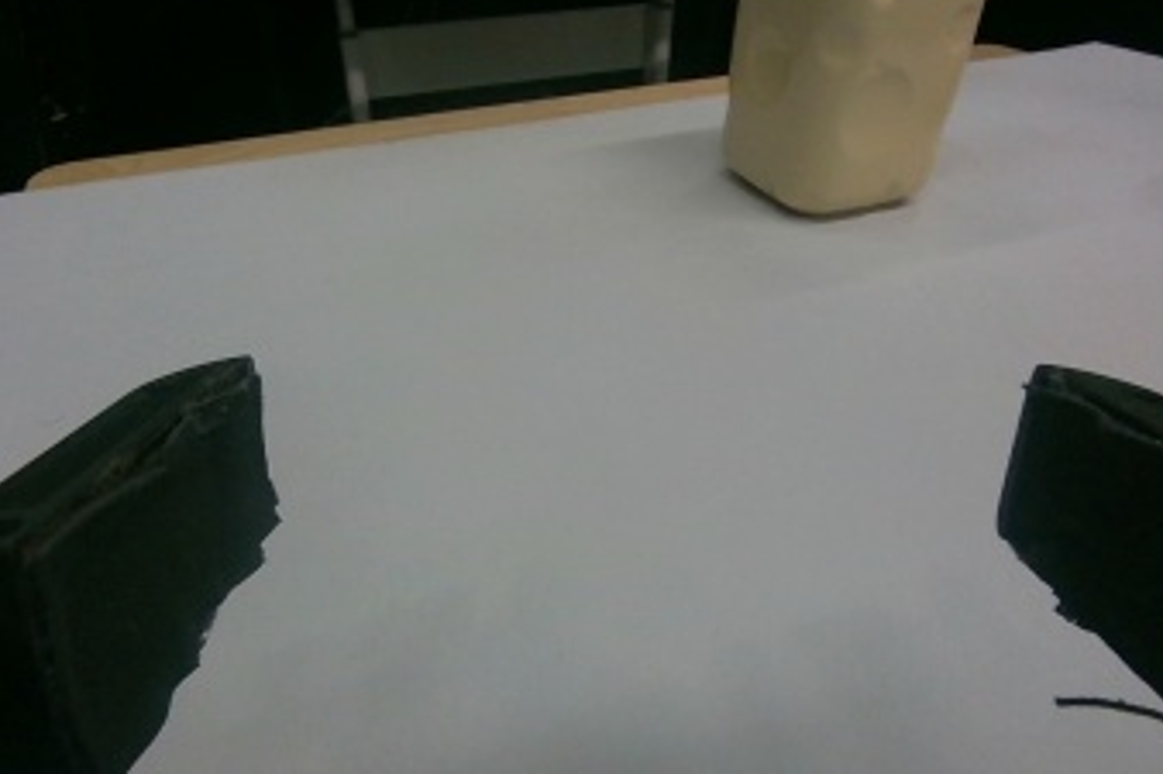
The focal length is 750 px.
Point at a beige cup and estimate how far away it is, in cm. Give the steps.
Location: (855, 67)
Edge pixels: (730, 66), (959, 87)
Apparent size = sqrt((959 - 730)^2 + (87 - 66)^2) = 230 px
Real size ≈ 10.0 cm
Depth = focal length * real size / apparent size = 750 * 10.0 / 230 = 32.6 cm
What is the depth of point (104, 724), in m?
0.06
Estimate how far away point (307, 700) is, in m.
0.16
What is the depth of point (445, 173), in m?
0.40
